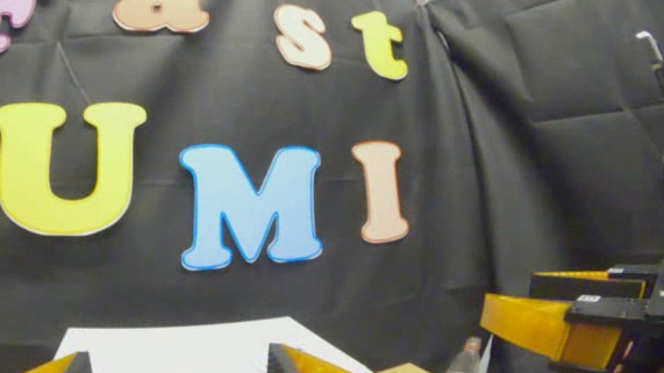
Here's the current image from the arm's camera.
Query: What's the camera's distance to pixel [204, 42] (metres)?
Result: Around 0.881 metres.
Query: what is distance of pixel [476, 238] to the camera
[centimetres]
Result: Depth: 116.4 centimetres.
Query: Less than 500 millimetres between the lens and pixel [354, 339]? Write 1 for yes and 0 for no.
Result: 0
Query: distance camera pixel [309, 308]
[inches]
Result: Depth: 35.6 inches.
